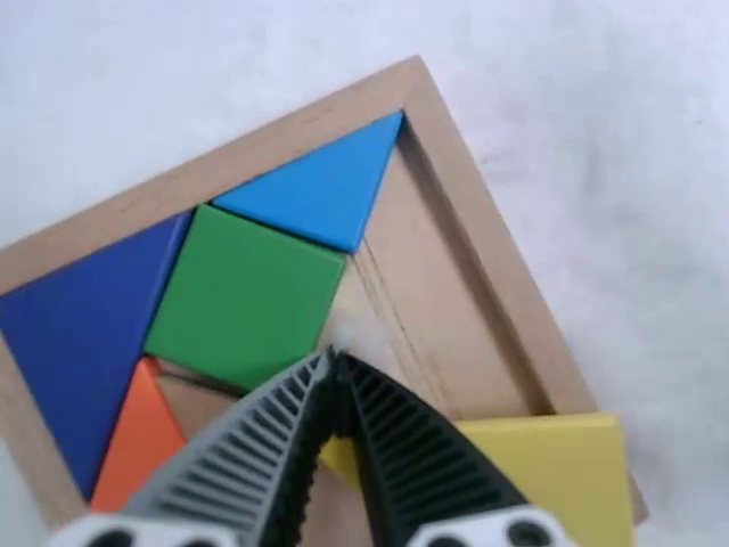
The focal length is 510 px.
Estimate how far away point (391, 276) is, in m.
0.121
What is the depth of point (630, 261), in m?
0.124
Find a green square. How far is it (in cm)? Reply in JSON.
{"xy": [245, 295], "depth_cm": 11.3}
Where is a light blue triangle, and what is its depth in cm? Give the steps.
Position in the image: (319, 188)
Opposite edges: (305, 155), (351, 252)
Size in the image = sqrt((351 - 305)^2 + (252 - 155)^2) = 107 px
Real size: about 2.4 cm
Depth = focal length * real size / size in the image = 510 * 2.4 / 107 = 11.4 cm
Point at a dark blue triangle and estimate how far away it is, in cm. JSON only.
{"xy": [70, 332], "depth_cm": 11.1}
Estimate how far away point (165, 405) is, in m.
0.111
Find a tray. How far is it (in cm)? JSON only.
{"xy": [485, 234], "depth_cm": 11.9}
